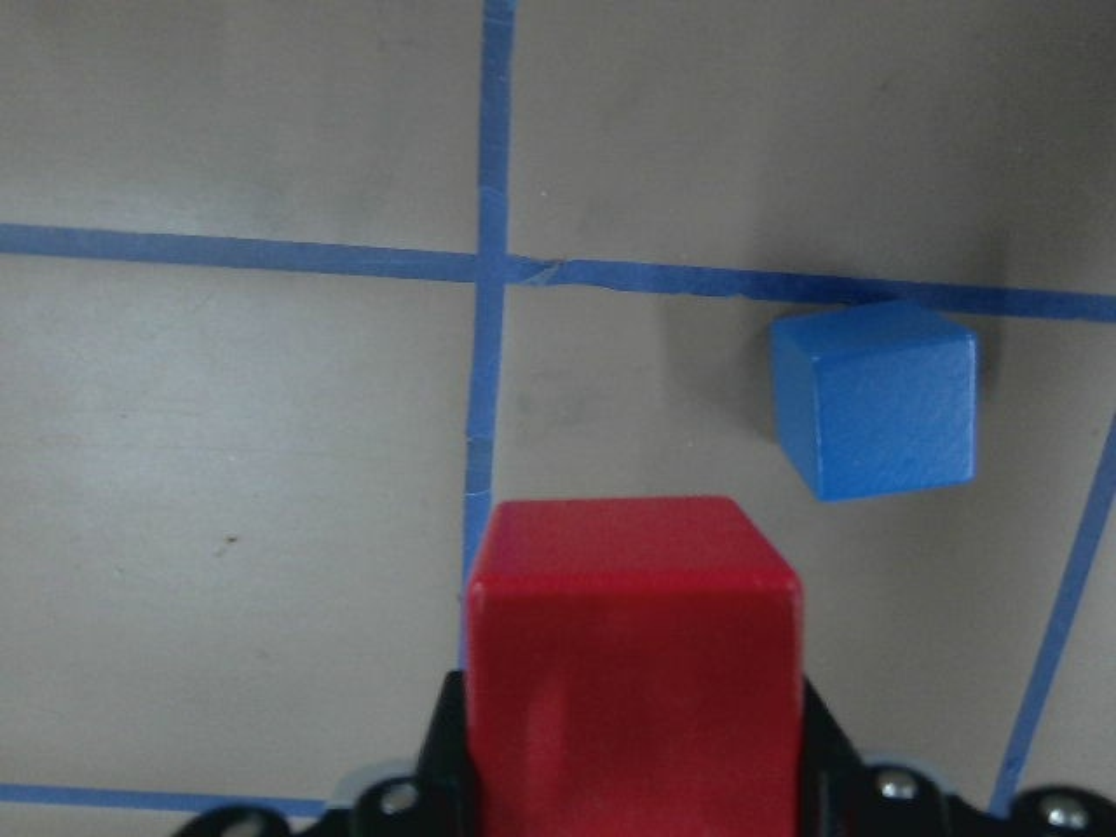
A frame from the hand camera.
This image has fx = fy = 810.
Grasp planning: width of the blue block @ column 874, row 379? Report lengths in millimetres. Around 62 millimetres, I'd say.
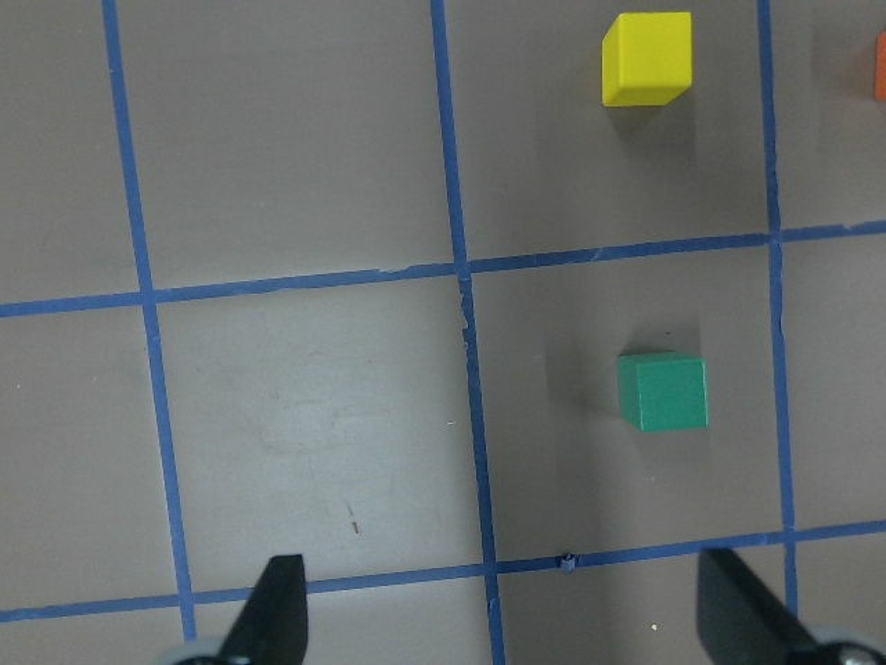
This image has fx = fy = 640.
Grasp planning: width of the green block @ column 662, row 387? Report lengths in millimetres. Around 60 millimetres, I'd say.
